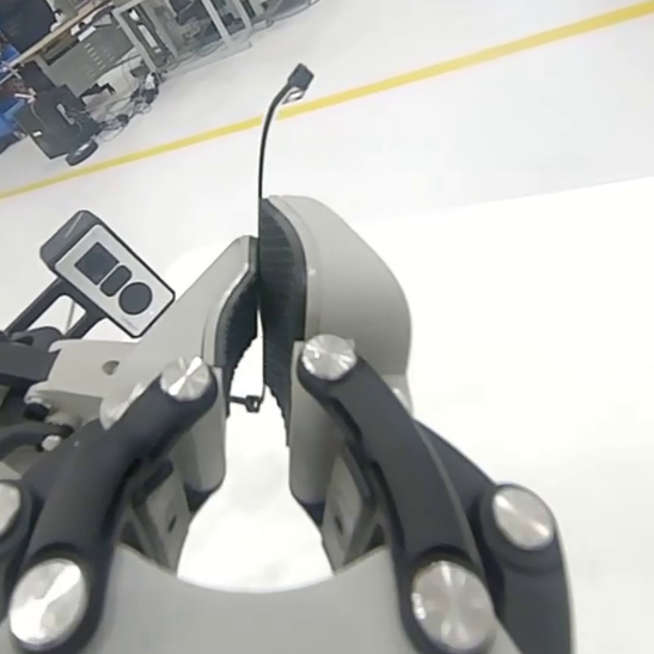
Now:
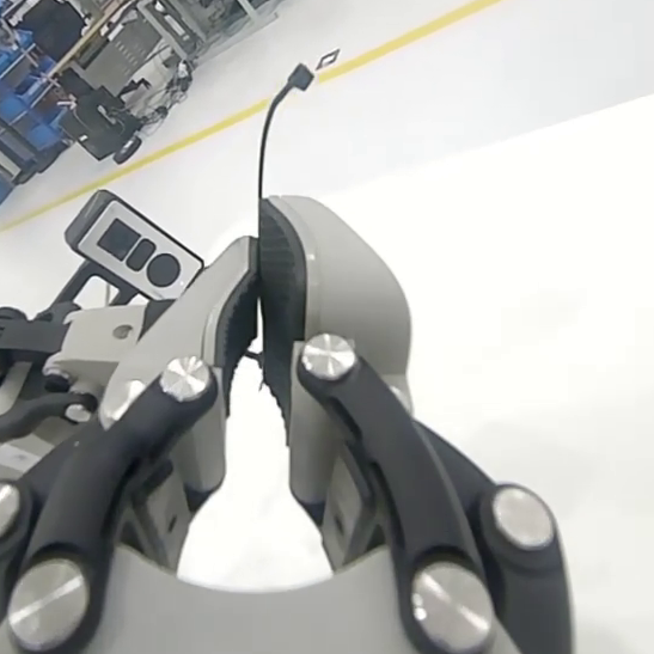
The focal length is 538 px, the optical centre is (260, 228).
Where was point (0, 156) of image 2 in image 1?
out of view
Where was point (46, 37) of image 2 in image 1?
[12, 26]
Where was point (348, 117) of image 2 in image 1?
[308, 154]
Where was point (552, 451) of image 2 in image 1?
hidden
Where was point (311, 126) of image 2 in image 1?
[270, 157]
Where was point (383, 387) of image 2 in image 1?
on the gripper
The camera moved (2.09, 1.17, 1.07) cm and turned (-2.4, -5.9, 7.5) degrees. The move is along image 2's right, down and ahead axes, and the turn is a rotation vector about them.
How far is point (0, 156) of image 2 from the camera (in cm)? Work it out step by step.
Match in image 1: out of view, so can't triangulate
Estimated depth ~ 526.3 cm
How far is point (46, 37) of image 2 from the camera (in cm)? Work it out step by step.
Match in image 1: (12, 26)
Lens distortion: small
Without the rotation = (12, 26) rotated by (2.4, 5.9, -7.5) degrees = (49, 39)
Shift in x = 49 - 46 = 3 px, too small to triangulate
Estimated depth ~ 446.2 cm
